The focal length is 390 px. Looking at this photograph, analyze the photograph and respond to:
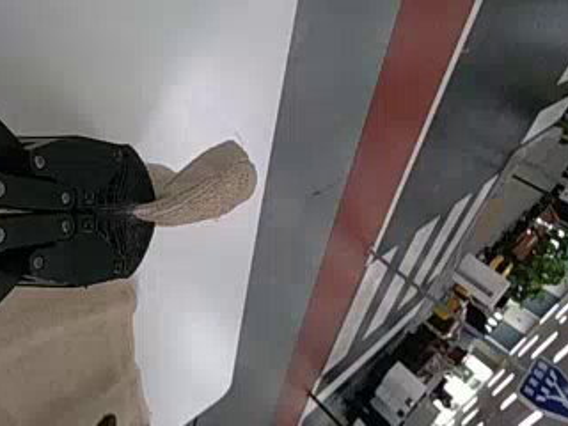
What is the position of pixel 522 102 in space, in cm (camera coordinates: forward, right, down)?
(460.3, 288.8, -134.3)

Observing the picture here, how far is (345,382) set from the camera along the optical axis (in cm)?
673.9

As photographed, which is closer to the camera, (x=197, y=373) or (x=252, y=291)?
(x=197, y=373)

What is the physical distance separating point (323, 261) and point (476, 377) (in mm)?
9159

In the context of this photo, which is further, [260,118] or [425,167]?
[425,167]

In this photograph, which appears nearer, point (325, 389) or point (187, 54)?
point (187, 54)

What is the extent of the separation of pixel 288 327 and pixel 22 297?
3.093 m

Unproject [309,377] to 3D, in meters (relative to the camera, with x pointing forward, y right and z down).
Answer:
(4.848, 0.325, 2.075)

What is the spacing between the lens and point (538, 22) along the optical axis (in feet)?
11.291

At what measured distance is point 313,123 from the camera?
6.341ft

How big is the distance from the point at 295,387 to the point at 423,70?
3.858 metres

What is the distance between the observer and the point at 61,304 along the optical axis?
422 millimetres

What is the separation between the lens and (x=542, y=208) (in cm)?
1079.8

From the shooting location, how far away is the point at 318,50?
1667mm

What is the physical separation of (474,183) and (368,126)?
359.3 cm

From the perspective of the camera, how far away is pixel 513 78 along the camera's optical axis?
3877 millimetres

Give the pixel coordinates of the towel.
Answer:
[205,187]

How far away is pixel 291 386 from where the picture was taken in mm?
4512
